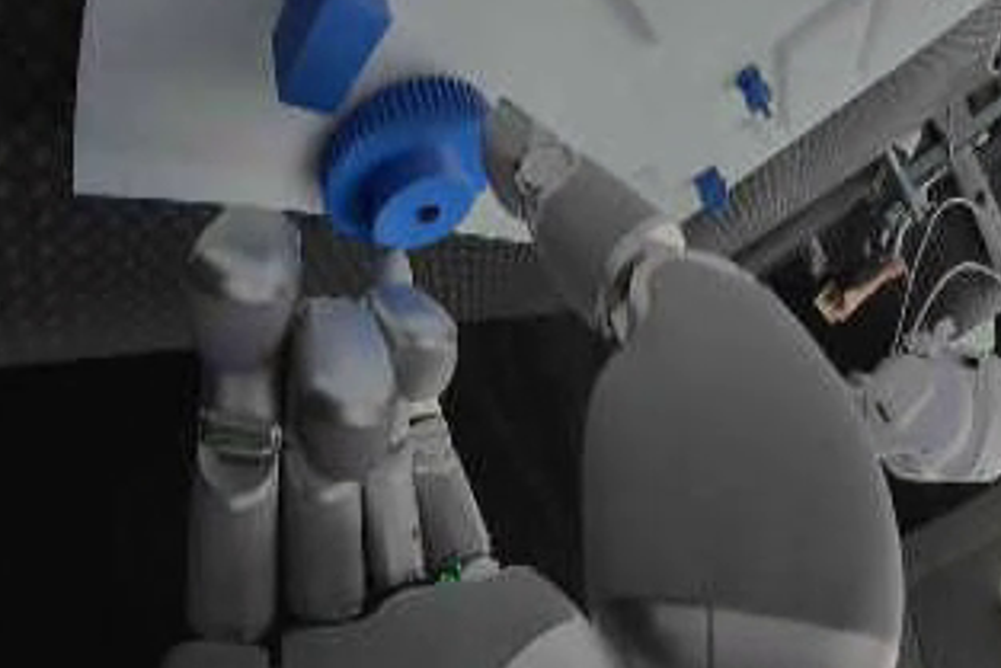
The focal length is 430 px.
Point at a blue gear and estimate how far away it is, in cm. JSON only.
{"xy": [401, 167], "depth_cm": 11.9}
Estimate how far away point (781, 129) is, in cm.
26.1
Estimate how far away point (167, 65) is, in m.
0.07
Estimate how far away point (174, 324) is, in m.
0.17
